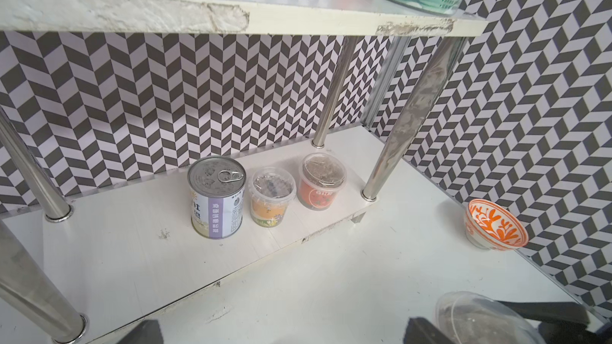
Check whether the width of the can @ (217,175) is under 3.5 cm.
No.
Measure the can @ (217,175) for me, longest side. [centimeters]
10.8 cm.
Tell me how far into the scene the can @ (217,175) sits, measured from the camera. [centimeters]
33.2 cm.
